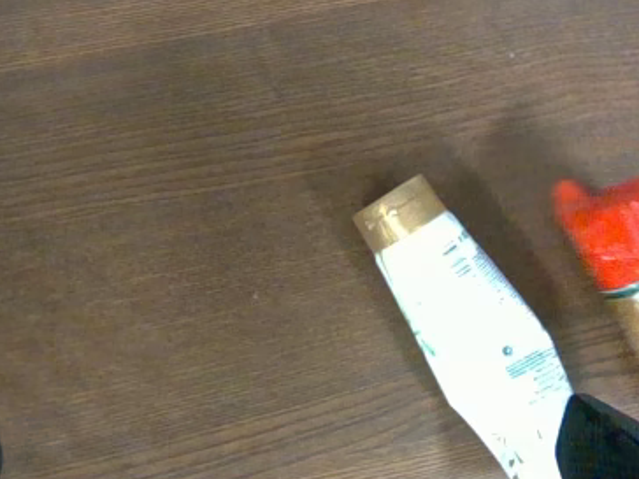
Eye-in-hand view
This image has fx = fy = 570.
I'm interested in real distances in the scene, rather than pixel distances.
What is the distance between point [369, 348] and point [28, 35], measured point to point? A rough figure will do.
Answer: approx. 30 centimeters
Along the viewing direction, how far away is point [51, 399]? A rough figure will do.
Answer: approx. 33 centimeters
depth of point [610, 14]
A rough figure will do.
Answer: approx. 40 centimeters
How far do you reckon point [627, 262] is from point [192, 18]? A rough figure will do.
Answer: approx. 30 centimeters
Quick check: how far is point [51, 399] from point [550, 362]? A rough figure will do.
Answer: approx. 28 centimeters
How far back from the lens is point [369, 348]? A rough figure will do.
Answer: approx. 35 centimeters
